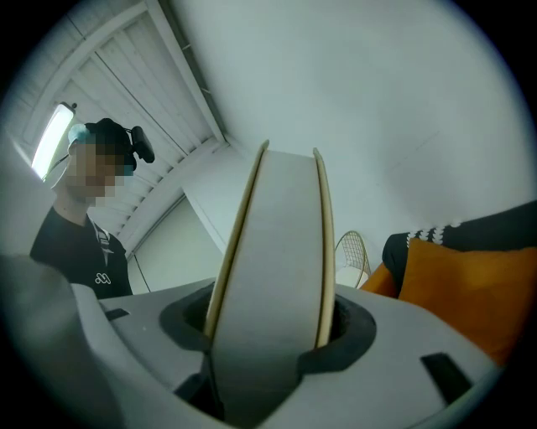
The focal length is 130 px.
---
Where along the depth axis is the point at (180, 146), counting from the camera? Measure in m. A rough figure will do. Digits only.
1.6
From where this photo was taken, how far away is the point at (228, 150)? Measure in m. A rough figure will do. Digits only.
1.8
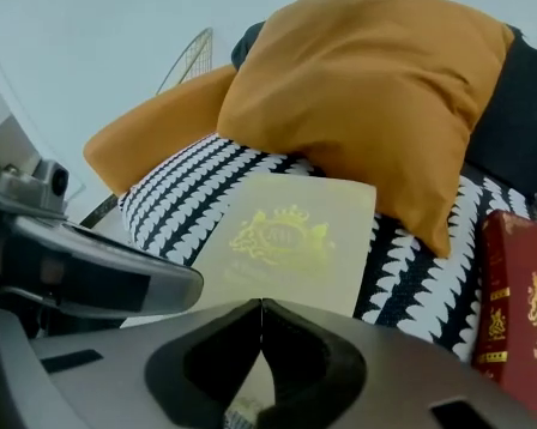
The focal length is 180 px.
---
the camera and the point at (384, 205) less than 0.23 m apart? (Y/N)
Y
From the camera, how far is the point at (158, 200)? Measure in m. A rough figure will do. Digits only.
0.3
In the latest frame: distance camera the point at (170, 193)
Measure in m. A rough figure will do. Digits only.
0.3
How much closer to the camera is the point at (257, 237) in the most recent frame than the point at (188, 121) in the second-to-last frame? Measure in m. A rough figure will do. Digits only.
1.3
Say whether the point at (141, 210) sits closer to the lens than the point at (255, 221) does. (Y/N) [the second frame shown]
N
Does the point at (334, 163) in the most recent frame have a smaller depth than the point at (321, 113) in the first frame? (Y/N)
Y
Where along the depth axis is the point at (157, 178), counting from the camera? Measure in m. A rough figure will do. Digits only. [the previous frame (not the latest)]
1.7
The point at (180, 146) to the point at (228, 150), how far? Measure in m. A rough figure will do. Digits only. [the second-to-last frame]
0.8
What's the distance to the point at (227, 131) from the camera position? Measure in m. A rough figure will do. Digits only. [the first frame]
1.8
